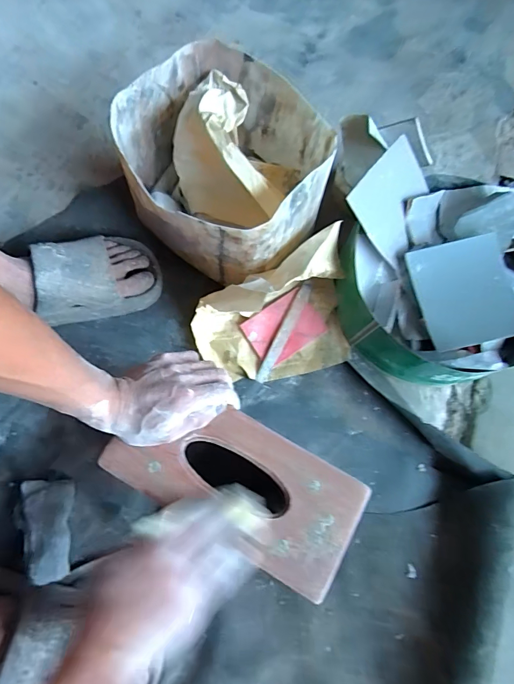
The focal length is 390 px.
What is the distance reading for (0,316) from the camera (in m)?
0.252

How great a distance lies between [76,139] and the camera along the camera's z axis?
0.614 meters

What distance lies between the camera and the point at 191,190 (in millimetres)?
511

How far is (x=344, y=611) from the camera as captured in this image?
45.9 centimetres

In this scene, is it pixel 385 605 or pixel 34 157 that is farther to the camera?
pixel 34 157

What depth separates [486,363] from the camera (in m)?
0.446

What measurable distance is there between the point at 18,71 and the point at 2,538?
0.723 meters

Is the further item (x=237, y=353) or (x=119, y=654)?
(x=237, y=353)

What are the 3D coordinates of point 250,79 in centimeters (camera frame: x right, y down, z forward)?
(-0.8, -31.5, 47.1)

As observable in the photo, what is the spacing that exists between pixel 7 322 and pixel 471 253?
0.513 m

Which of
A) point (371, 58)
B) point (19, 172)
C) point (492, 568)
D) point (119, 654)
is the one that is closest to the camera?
point (119, 654)

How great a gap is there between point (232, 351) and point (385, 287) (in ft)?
0.726

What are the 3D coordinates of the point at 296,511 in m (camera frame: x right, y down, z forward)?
(0.040, 0.173, 0.399)

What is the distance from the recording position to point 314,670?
43.9 centimetres

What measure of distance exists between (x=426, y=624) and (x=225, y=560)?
10.68 inches

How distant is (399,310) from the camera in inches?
20.38

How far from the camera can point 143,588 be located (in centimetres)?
32.4

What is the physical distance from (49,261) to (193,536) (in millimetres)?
358

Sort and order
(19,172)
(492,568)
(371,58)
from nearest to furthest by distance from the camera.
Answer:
(492,568) → (19,172) → (371,58)

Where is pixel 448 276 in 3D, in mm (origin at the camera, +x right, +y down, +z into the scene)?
(248, -85, 508)

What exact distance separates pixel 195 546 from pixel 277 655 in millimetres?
199

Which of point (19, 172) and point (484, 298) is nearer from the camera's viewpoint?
point (484, 298)

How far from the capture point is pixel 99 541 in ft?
1.530
